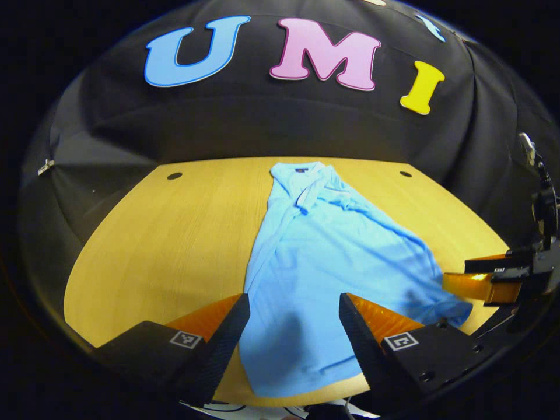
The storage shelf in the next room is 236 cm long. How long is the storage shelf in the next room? The storage shelf is 236 cm long.
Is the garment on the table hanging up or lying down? It is lying down on the table.
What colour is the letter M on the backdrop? Pink
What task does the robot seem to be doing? It seems to be handling a garment on a table, perhaps to fold it.
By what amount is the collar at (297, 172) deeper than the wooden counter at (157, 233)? 8.4 inches
